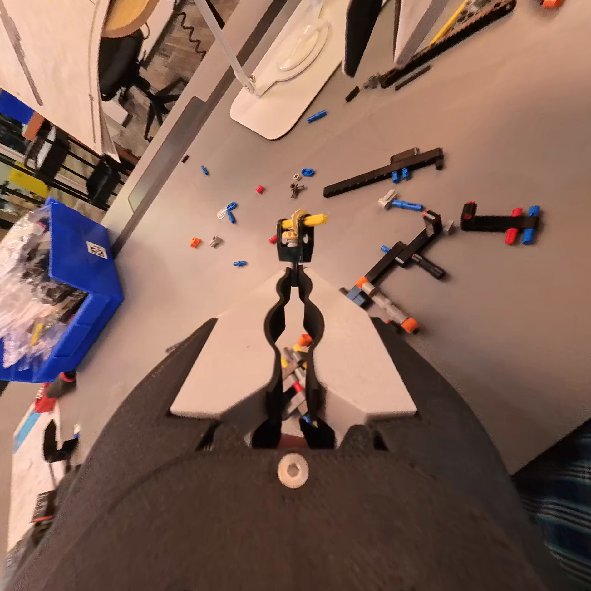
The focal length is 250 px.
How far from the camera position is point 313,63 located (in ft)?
1.032

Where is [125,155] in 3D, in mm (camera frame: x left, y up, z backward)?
(1531, 1258, -2269)

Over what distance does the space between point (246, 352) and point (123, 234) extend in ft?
1.861

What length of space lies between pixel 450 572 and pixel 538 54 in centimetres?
30.1

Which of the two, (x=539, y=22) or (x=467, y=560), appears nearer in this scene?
(x=467, y=560)

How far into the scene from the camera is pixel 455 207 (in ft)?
0.608

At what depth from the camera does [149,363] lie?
1.133ft

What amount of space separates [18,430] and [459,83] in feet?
3.322

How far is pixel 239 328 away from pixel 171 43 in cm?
457.3

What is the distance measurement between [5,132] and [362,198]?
14.405 feet

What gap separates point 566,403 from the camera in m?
0.131

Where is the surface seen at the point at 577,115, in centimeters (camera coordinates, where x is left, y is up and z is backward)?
(-17.9, 11.4, -16.0)

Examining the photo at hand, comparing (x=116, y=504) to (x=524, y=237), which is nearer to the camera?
(x=116, y=504)

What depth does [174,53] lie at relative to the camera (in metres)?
2.921

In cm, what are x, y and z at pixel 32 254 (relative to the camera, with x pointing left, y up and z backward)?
(41.4, 6.5, -39.7)

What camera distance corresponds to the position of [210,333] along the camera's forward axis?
8.8 cm

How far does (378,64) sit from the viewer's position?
26.2 cm

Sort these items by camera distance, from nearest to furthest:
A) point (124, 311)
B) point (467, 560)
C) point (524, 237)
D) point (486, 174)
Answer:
point (467, 560) < point (524, 237) < point (486, 174) < point (124, 311)

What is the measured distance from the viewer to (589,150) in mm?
152

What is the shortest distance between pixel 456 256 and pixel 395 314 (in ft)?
0.193

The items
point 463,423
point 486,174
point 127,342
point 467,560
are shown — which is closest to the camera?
point 467,560

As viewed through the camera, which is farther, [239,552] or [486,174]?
[486,174]

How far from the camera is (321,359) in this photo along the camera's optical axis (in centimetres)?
7.8
